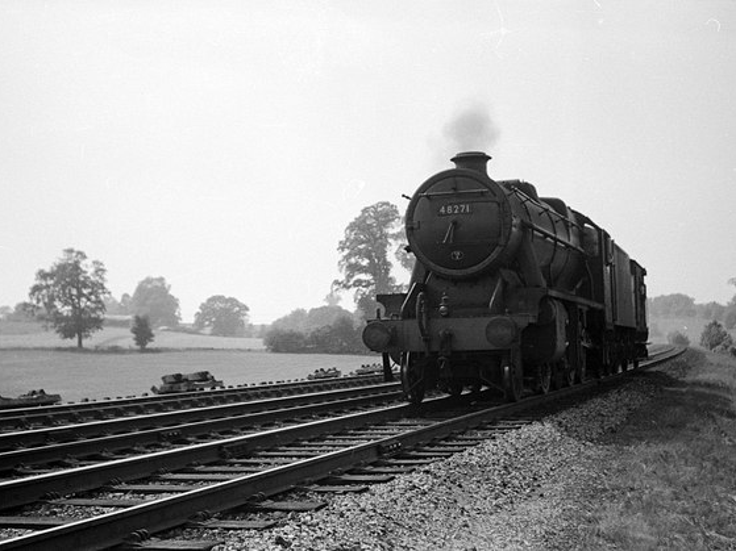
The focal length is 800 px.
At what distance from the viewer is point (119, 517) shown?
4.88m

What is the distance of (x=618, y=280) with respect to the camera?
1980 cm

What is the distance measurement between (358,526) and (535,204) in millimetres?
9934

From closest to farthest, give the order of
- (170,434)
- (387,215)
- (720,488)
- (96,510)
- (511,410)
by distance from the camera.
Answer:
(96,510)
(720,488)
(170,434)
(511,410)
(387,215)

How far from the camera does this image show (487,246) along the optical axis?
12.5m

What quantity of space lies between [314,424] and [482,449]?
2.04m

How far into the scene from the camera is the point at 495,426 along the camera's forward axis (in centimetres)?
1048

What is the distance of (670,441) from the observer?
9.55 metres

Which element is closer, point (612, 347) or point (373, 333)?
point (373, 333)

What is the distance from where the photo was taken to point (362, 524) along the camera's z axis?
5.37m

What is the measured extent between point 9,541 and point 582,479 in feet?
16.3

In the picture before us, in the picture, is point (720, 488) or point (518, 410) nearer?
point (720, 488)

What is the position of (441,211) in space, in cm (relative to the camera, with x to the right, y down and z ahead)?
(119, -104, 1296)

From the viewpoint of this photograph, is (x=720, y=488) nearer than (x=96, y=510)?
No

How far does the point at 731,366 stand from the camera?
103ft

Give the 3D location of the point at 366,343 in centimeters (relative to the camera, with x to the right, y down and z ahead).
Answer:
(-2, 107, 1249)

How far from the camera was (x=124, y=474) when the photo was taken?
667 centimetres

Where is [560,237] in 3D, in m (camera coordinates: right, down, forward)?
(3.65, -0.72, 15.30)

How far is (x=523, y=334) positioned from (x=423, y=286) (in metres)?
1.81

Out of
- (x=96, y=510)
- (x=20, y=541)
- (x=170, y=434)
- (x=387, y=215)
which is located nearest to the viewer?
(x=20, y=541)

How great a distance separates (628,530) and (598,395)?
9.86m

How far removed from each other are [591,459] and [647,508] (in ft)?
7.71

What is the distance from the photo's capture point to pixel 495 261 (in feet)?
40.8
